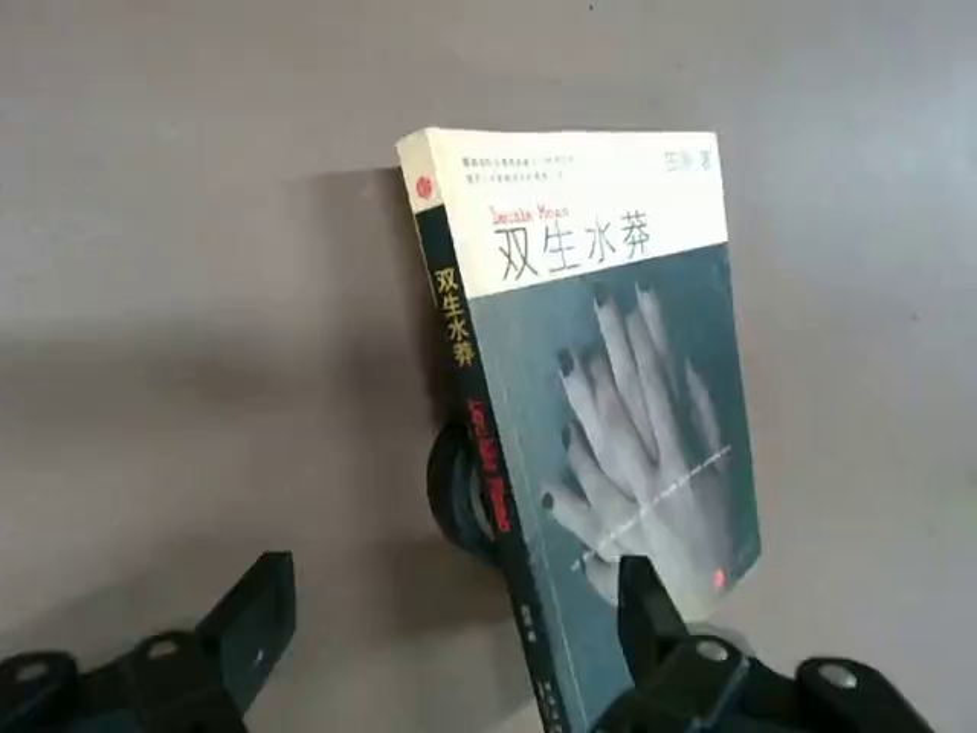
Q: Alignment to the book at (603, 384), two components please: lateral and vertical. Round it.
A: Shift it 5 centimetres right and 4 centimetres up.
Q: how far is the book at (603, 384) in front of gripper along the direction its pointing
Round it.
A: 7 centimetres or so.
